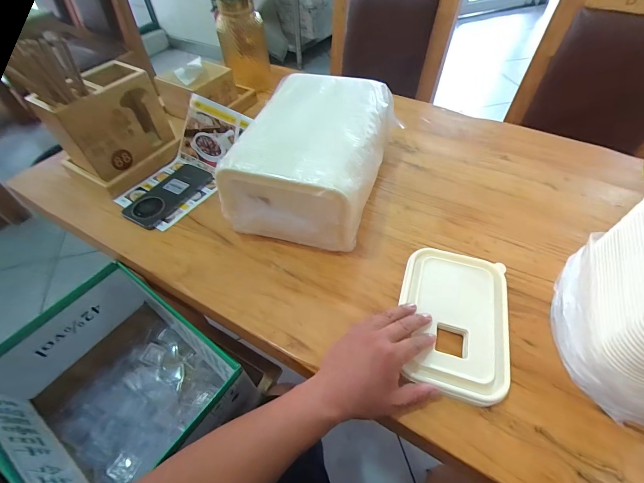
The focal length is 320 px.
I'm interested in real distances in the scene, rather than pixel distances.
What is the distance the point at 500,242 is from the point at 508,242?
12 mm

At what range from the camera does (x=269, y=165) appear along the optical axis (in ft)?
1.395

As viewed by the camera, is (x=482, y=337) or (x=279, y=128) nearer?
(x=482, y=337)

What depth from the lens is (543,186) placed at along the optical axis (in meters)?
0.597

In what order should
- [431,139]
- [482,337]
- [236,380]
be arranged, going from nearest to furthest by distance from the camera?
1. [482,337]
2. [236,380]
3. [431,139]

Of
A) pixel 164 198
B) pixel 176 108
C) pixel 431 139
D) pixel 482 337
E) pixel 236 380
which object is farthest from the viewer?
pixel 176 108

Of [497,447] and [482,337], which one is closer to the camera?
[497,447]

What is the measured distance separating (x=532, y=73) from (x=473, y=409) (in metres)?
1.064

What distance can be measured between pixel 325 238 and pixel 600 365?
35.2 cm

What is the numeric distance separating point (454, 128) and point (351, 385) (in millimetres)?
635

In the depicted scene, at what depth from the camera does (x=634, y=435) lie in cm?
34.2

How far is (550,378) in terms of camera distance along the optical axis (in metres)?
0.377

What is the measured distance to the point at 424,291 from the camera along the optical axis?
0.434m

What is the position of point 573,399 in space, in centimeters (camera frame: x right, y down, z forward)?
(28.8, 18.0, 36.2)

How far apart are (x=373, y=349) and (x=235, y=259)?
0.839 ft

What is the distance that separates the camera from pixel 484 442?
340 millimetres

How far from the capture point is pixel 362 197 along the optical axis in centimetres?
45.6

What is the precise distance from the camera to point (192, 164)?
24.90 inches

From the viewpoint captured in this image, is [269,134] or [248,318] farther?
[269,134]

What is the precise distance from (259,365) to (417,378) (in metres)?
0.380

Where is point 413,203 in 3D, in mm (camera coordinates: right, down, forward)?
(164, -68, 566)

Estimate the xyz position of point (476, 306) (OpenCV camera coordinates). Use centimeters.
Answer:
(20.5, 8.6, 42.0)

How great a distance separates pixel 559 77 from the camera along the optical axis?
38.29 inches
